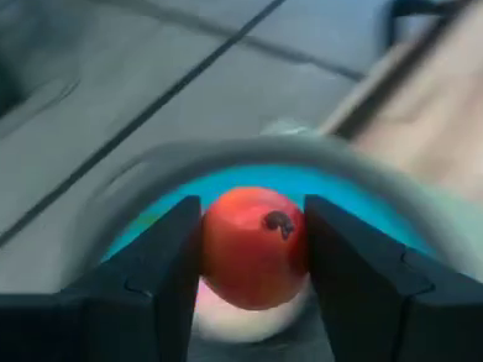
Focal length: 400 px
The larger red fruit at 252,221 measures 24mm across.
